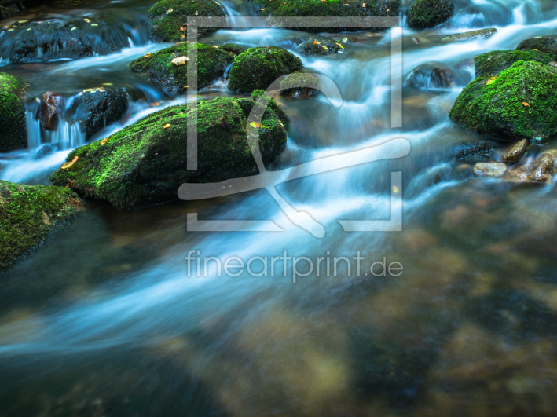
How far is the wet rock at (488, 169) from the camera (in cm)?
507.8
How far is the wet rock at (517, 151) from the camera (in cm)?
512.1
